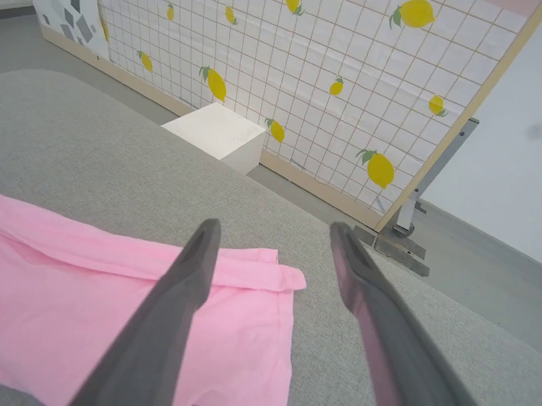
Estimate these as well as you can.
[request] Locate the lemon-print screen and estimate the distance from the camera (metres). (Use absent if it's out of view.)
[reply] 298,73, 0.756 meters
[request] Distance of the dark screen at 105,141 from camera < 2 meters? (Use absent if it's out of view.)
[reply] absent
